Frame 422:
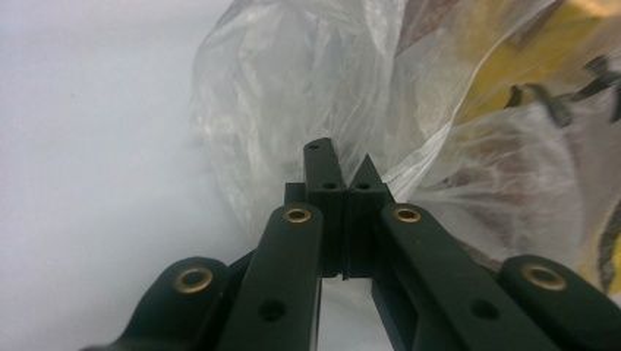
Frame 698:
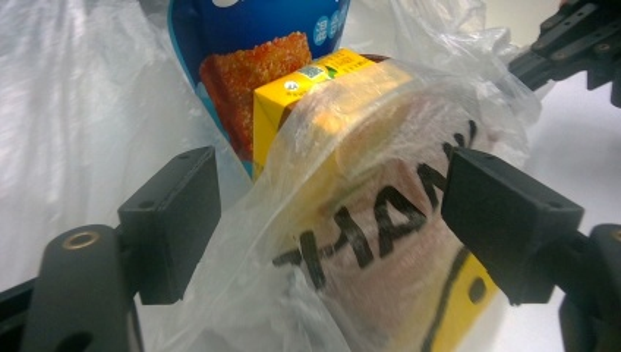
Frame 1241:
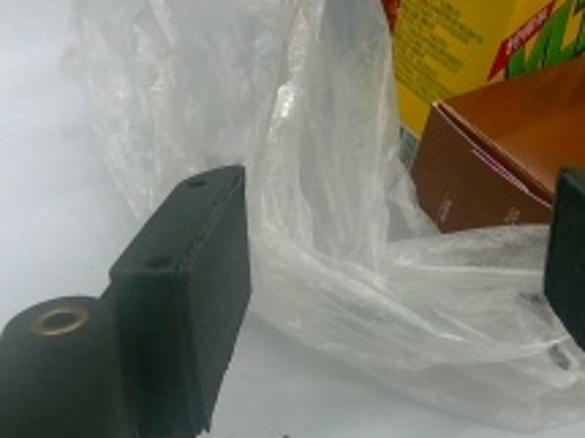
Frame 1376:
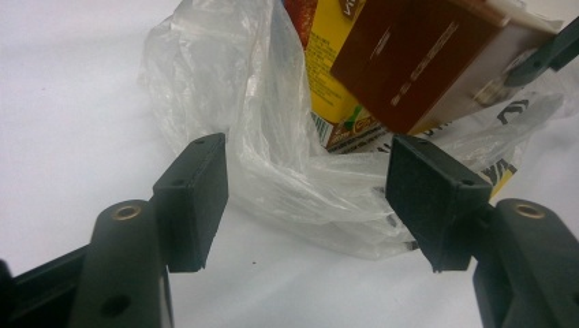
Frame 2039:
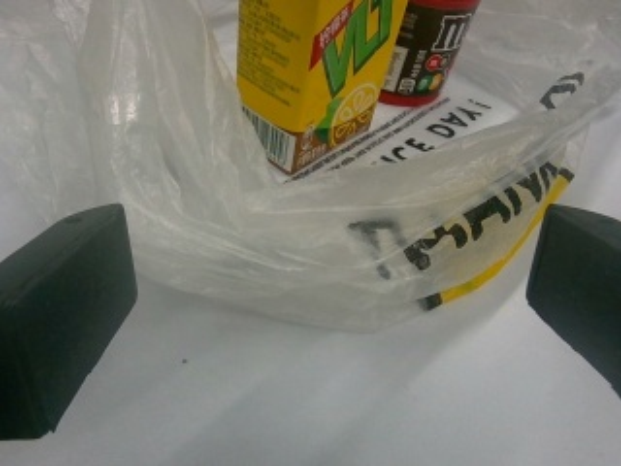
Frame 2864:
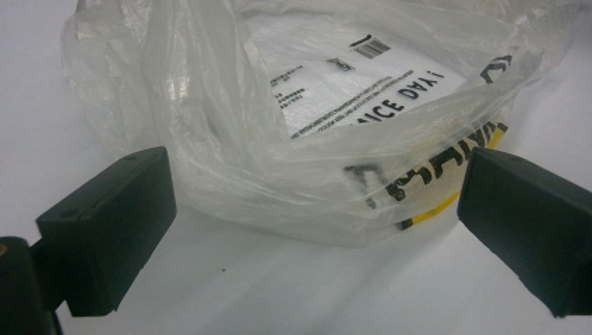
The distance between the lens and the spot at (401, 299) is 13.4 centimeters.
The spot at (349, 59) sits 26.5 centimeters from the camera.
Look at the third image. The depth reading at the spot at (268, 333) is 16.6 centimeters.
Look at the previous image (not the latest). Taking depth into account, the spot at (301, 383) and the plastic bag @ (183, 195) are 7.0 centimeters apart.
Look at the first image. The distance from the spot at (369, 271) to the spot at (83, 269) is 11.1 centimeters.
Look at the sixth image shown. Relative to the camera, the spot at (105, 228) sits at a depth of 6.2 centimeters.
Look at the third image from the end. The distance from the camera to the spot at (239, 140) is 13.8 centimeters.
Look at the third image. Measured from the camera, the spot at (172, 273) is 7.5 centimeters away.
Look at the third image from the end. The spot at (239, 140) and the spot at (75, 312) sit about 9.8 centimeters from each other.
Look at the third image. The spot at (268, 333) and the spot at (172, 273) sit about 9.5 centimeters from each other.
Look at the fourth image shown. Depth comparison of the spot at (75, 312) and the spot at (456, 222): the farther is the spot at (456, 222).
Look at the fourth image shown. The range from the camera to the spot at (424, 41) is 12.4 centimeters.
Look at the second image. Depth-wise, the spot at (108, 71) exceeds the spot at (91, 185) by 8.9 centimeters.
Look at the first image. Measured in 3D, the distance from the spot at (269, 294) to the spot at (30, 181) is 14.4 centimeters.
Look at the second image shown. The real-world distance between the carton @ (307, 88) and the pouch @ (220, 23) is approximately 5.8 centimeters.
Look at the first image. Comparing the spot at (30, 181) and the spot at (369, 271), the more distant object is the spot at (30, 181).
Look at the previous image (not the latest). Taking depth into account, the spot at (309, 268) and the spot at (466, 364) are 7.1 centimeters apart.
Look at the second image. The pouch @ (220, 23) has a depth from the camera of 14.6 centimeters.
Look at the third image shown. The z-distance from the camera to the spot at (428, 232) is 17.3 centimeters.
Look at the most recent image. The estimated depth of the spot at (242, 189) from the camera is 11.9 centimeters.
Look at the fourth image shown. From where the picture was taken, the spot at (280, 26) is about 15.6 centimeters away.
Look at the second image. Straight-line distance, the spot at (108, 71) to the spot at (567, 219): 36.1 centimeters.
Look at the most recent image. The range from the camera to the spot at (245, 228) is 14.8 centimeters.
